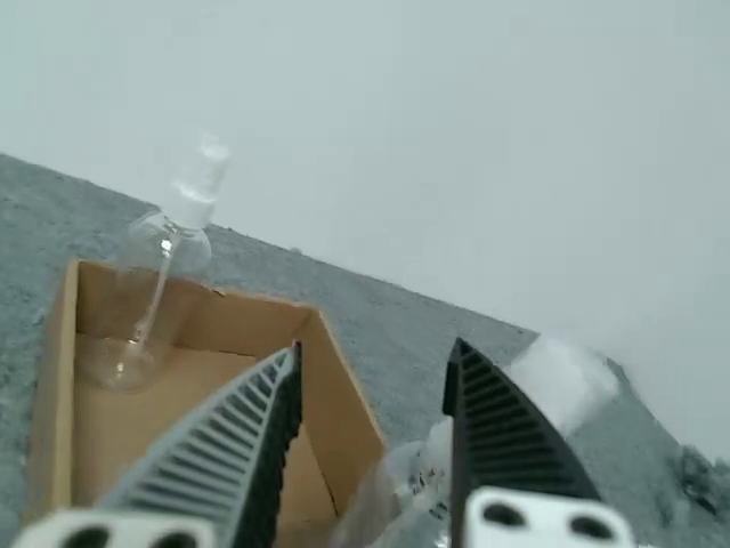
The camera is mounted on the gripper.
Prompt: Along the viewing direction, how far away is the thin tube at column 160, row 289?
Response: 0.290 m

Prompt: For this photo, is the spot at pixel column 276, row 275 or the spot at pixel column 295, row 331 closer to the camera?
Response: the spot at pixel column 295, row 331

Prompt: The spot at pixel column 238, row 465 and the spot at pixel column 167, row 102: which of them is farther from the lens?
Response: the spot at pixel column 167, row 102

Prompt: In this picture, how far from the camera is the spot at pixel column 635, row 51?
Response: 0.542 m

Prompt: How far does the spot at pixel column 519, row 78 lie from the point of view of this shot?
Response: 0.536 m

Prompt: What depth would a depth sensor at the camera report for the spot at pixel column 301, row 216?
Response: 0.587 m

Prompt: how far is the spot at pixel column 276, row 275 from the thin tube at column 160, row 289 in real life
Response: 0.248 m

